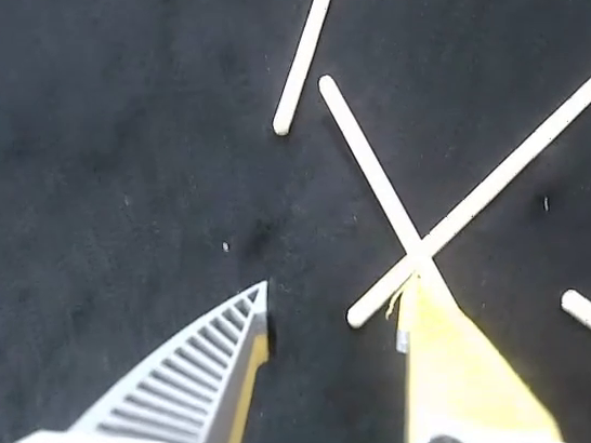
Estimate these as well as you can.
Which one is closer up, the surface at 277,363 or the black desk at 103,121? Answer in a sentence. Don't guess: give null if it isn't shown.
Comparing the surface at 277,363 and the black desk at 103,121, the smaller distance from the camera belongs to the surface at 277,363.
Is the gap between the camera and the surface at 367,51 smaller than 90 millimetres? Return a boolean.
False
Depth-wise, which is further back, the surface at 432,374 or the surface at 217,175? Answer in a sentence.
Of the surface at 432,374 and the surface at 217,175, the one farther from the camera is the surface at 217,175.
